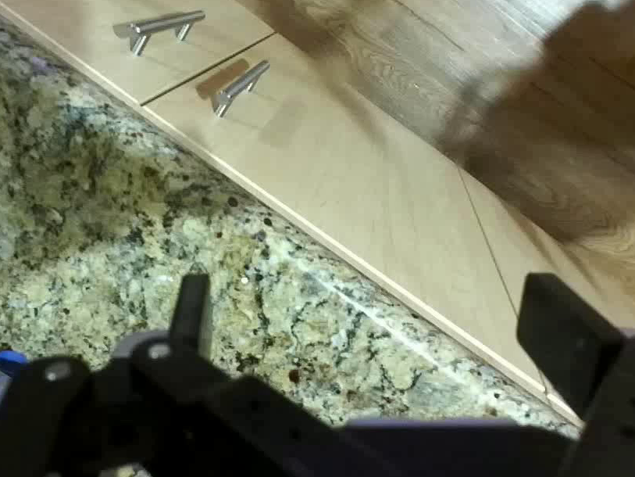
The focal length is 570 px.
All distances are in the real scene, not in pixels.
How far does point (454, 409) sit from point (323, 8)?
2.866 ft

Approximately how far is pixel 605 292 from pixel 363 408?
78.6cm

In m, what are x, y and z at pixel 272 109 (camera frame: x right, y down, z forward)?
(-0.050, -0.143, 0.633)

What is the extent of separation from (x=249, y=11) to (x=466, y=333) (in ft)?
2.39

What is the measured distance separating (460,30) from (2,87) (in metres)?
0.91

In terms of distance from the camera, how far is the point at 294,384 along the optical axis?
0.38m

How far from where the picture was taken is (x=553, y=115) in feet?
3.64

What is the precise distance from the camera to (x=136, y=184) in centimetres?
33.1

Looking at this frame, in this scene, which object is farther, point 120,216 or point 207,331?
point 120,216

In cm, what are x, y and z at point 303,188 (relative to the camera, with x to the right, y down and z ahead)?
(-1.3, -4.4, 50.8)

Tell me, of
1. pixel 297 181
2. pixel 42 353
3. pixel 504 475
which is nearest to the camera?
pixel 504 475

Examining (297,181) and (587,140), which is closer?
(297,181)

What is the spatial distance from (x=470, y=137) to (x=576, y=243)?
309mm

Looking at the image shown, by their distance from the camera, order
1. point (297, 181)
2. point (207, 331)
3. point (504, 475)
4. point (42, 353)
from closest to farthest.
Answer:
point (504, 475)
point (207, 331)
point (42, 353)
point (297, 181)

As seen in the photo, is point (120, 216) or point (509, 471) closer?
point (509, 471)

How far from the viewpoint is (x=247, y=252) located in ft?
1.13

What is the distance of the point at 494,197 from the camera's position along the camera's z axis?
3.455 feet

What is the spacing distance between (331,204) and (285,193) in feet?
0.21

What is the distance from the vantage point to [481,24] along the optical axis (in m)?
1.06

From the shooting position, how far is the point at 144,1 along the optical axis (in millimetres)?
642

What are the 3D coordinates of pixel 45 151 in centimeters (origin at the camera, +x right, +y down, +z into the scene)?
(-16.2, -5.2, 32.7)

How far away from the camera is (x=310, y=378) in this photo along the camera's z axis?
378 mm

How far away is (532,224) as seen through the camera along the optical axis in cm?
110.1
